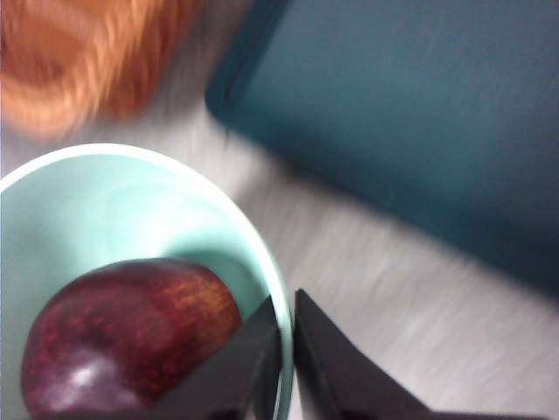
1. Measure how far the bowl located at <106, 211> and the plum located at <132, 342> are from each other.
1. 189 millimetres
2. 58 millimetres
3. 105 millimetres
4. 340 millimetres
2. 58 millimetres
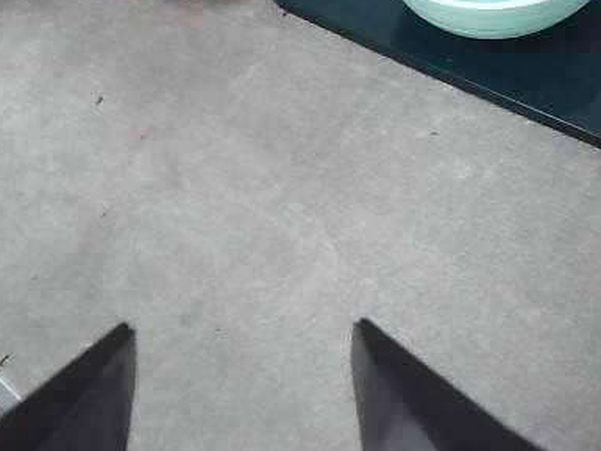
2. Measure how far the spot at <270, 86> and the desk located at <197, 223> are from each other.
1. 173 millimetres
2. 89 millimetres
2. 89 millimetres
